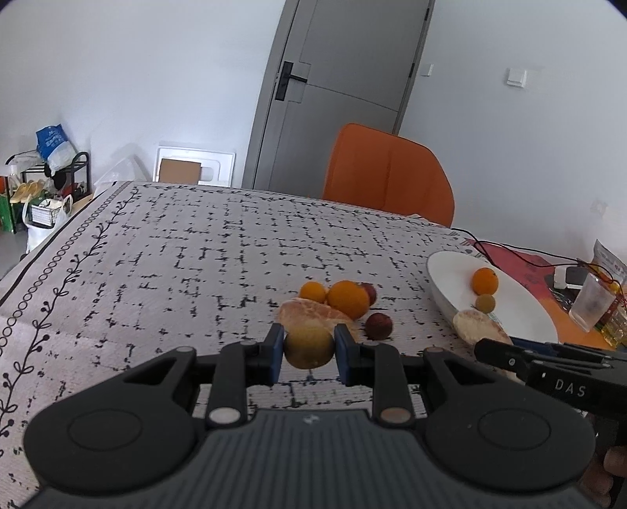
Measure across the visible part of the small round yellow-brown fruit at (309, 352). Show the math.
Real span ≈ 2.1 cm
Endpoints: (309, 325), (309, 369)
Span in pixels = 369 - 325 = 44 px
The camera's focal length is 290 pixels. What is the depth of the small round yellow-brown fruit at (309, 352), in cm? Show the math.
Distance from the camera = focal length × real span / span in pixels = 290 × 2.1 / 44 = 13.8 cm
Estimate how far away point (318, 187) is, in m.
1.79
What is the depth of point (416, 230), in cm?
51.6
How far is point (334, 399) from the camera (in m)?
0.19
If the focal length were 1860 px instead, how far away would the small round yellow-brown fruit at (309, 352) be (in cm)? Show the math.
Distance from the camera = focal length × real span / span in pixels = 1860 × 2.1 / 44 = 88.8 cm
